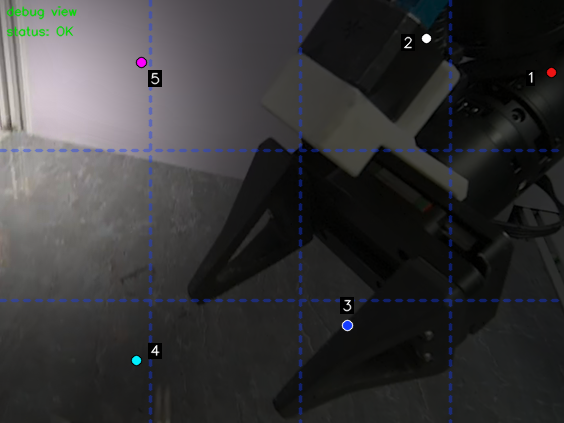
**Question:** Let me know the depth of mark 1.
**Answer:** Maybe 263 millimetres.

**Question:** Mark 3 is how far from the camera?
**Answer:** It's 227 millimetres away.

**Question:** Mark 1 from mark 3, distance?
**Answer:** Best guess: 135 millimetres.

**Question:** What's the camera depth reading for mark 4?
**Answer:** Estimated at 457 millimetres.

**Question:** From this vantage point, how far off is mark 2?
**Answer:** 173 millimetres.

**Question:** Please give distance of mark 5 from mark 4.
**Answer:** I'd say 422 millimetres.

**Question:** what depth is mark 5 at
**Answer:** 727 millimetres.

